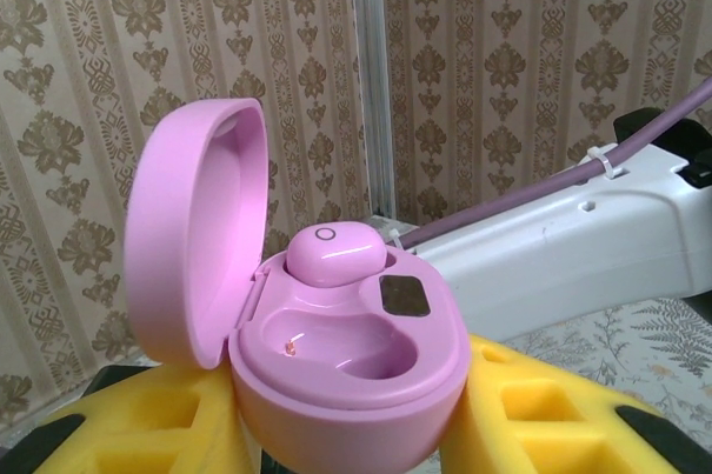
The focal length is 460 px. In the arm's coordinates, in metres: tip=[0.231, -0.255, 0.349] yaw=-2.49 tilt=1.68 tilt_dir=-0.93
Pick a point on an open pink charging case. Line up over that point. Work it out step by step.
Open pink charging case: at (359, 386)
Going straight down, the gripper lands at: (348, 360)
Error right in the image ≈ 0.003 m
Error up in the image ≈ -0.029 m
Image right, in the arm's axes = (cos(yaw), sin(yaw)) = (cos(-2.49), sin(-2.49)) = (-0.795, -0.606)
Image up, in the arm's axes = (-sin(yaw), cos(yaw)) = (0.606, -0.795)
Move = error right · image right + error up · image up = 0.003 · (-0.795, -0.606) + (-0.029) · (0.606, -0.795) = (-0.020, 0.021) m
Target = tip + move = (0.231, -0.255) + (-0.020, 0.021) = (0.211, -0.234) m
Length of the move = √((-0.020)² + 0.021²) = 0.029 m
Lined up to begin with (within 0.02 m)? 0.029 ≥ 0.02, so no
